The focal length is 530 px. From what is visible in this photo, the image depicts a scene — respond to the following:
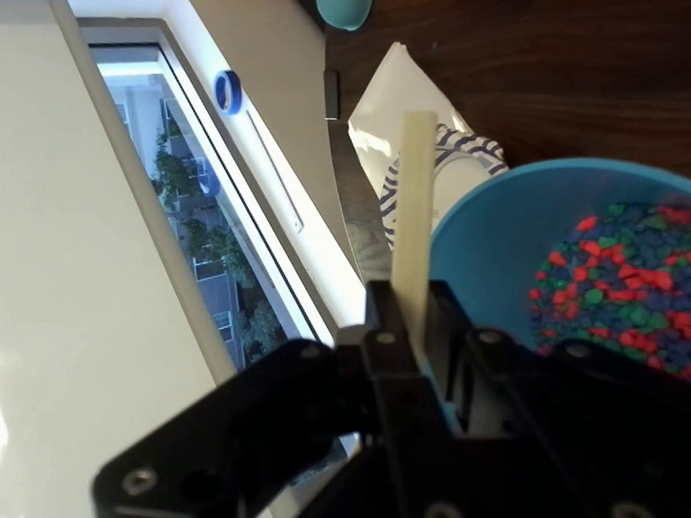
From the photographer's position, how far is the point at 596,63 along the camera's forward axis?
34.7 cm

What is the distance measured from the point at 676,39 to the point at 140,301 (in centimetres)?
78.2

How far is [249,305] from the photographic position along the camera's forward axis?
1.163 meters

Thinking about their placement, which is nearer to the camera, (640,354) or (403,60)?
(640,354)

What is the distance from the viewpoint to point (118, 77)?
1345mm

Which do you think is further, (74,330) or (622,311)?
(74,330)

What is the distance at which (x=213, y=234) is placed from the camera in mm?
1229

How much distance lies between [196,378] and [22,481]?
0.882 ft

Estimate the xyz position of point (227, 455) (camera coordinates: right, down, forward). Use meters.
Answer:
(-0.020, 0.034, 0.089)

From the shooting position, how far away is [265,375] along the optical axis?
11.1cm

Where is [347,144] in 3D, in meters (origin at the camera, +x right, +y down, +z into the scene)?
(0.001, -0.124, 0.573)

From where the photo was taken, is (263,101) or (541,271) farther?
(263,101)

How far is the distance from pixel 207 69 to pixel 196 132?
154 millimetres

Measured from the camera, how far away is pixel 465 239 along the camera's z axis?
0.248 metres

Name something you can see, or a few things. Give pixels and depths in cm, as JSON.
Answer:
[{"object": "white spoon", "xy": [416, 194], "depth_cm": 16.1}, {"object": "multicoloured substance", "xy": [645, 288], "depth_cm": 23.2}]

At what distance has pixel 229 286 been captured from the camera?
1.169 m

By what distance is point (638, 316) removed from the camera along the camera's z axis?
0.235 metres

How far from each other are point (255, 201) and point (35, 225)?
43.4cm
